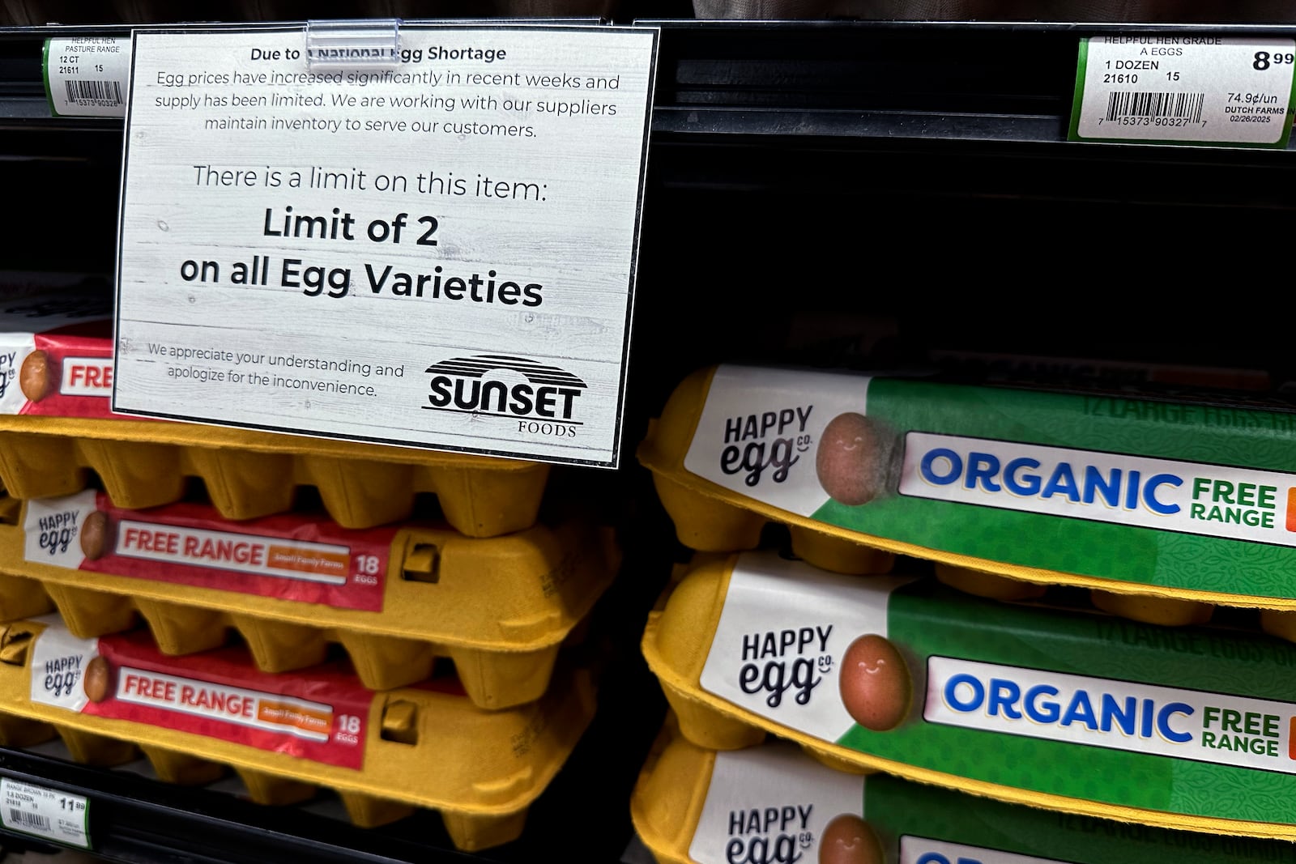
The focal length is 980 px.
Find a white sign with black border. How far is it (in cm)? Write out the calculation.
Pixel: (385, 235)
Edge pixels: (121, 239), (638, 231)
Apparent size = sqrt((638 - 121)^2 + (239 - 231)^2) = 517 px
Real size: about 14.5 cm
Distance = focal length * real size / apparent size = 980 * 14.5 / 517 = 27.5 cm
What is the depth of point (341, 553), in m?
0.353
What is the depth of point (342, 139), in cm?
27.7
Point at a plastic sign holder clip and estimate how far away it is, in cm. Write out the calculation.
Pixel: (353, 44)
Edge pixels: (306, 45), (399, 41)
Apparent size = sqrt((399 - 306)^2 + (45 - 41)^2) = 93 px
Real size: about 2.6 cm
Distance = focal length * real size / apparent size = 980 * 2.6 / 93 = 27.4 cm
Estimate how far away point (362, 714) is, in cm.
36.1
